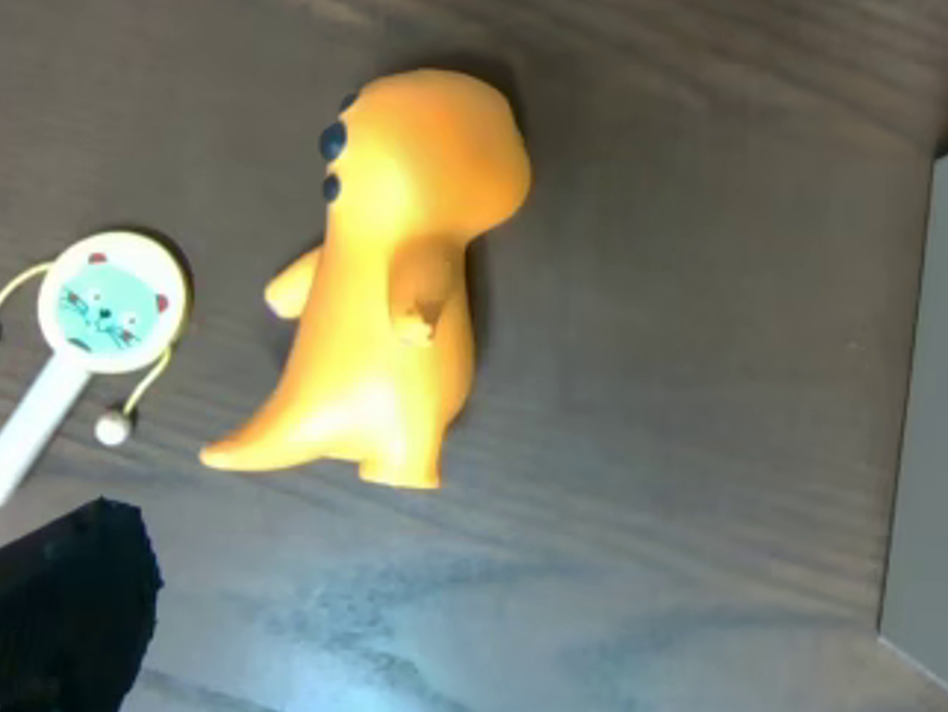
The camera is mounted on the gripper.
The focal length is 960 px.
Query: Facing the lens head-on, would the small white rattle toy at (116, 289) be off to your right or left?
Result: right
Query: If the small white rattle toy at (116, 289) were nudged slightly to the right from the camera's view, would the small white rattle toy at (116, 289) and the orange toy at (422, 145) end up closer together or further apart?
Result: closer together
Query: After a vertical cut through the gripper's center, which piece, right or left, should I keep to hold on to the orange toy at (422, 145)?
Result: left
